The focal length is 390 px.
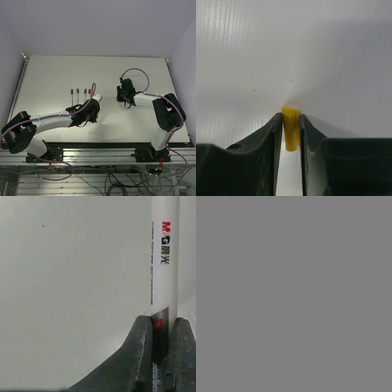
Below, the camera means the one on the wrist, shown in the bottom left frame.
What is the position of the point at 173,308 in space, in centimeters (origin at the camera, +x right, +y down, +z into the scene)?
(2.7, 0.5, 13.7)

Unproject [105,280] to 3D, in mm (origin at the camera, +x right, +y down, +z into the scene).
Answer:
(5, -7, 200)

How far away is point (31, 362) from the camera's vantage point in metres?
0.208

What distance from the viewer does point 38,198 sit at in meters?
0.195

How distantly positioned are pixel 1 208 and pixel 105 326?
0.251 ft

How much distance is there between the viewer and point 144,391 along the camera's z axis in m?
0.085

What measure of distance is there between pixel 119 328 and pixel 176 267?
7.7cm

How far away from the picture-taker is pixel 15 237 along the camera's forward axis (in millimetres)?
198

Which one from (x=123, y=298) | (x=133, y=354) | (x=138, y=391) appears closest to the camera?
(x=138, y=391)

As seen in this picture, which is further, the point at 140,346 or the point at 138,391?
the point at 140,346

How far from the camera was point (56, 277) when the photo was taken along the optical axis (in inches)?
7.91

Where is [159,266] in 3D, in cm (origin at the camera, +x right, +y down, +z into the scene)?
(2.2, -1.0, 13.3)

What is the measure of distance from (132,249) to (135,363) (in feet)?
0.354

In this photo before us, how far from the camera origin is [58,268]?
0.200m

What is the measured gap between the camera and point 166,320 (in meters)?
0.135

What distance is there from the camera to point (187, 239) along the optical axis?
0.647ft

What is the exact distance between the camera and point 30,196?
19.5 cm

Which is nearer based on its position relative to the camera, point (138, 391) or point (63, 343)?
point (138, 391)

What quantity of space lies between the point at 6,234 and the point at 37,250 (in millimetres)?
16

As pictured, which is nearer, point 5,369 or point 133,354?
point 133,354

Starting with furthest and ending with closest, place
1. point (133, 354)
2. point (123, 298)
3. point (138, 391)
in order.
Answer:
1. point (123, 298)
2. point (133, 354)
3. point (138, 391)
